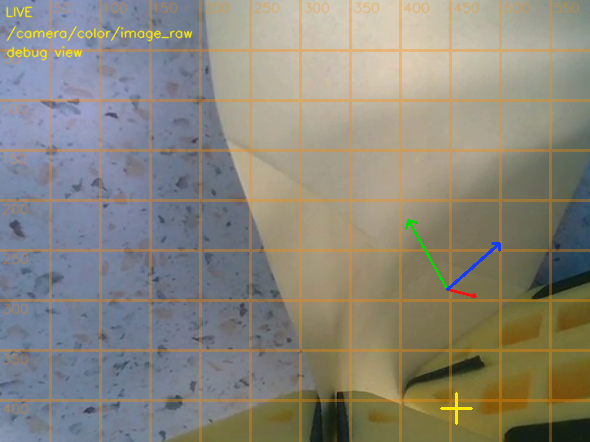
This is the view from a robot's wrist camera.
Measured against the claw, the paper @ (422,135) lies right.
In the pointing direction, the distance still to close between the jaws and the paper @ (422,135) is 3.8 centimetres.
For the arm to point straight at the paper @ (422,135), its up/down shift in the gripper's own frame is 4.6 centimetres up.
